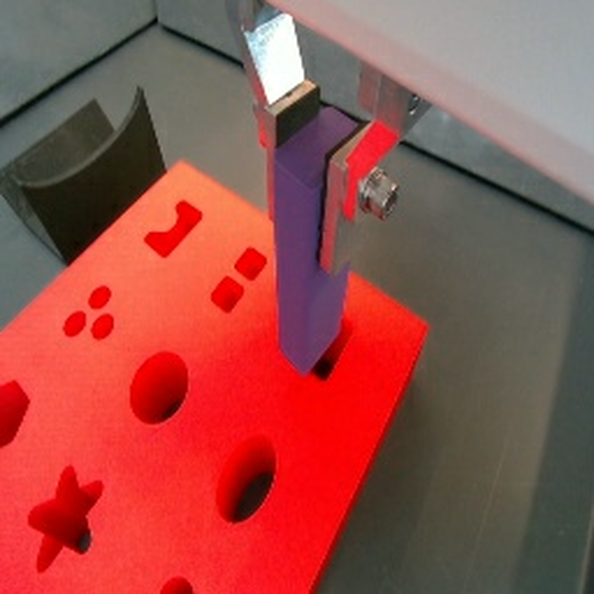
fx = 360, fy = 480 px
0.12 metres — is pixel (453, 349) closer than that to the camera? no
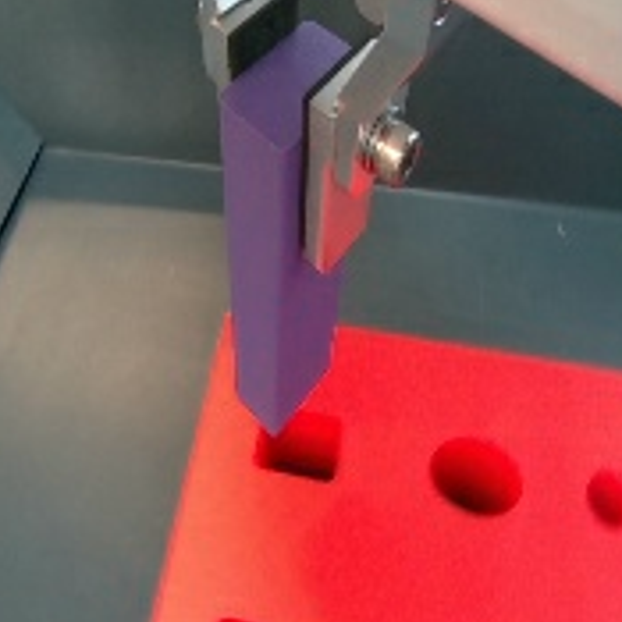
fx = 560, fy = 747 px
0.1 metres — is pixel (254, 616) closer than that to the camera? no
